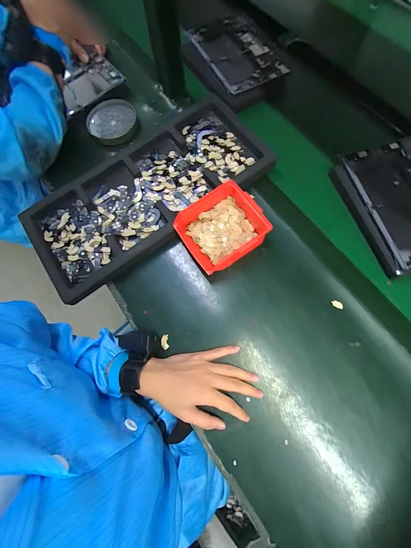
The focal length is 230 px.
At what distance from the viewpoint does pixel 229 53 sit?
22.36 inches

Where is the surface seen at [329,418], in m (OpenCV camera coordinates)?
(0.195, 0.227, 0.365)

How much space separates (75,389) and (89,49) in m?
0.783

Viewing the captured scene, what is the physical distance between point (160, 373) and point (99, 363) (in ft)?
0.316

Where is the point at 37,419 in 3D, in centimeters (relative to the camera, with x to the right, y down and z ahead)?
(-15.9, 13.7, 22.0)

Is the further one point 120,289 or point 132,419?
point 120,289

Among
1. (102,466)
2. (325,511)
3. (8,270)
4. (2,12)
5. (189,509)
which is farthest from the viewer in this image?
(8,270)

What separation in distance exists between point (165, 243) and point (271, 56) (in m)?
0.525

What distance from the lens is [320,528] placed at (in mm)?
328

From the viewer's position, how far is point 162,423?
43.7cm

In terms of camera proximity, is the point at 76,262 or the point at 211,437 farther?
the point at 76,262

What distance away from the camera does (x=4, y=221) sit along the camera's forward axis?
60.7cm

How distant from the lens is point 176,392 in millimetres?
348

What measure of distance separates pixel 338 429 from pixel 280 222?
353 mm

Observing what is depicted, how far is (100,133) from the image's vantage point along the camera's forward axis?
53.8cm

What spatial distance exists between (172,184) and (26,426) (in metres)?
0.425

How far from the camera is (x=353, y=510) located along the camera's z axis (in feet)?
1.073

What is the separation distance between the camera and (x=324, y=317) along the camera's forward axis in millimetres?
409

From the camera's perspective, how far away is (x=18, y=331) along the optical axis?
0.918 feet

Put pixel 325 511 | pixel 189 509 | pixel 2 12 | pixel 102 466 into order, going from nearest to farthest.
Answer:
pixel 102 466
pixel 325 511
pixel 189 509
pixel 2 12

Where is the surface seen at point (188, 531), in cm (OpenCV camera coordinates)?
(-3.0, 45.6, 41.0)

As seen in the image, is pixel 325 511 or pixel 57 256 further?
pixel 57 256

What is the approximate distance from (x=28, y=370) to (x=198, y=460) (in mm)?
345
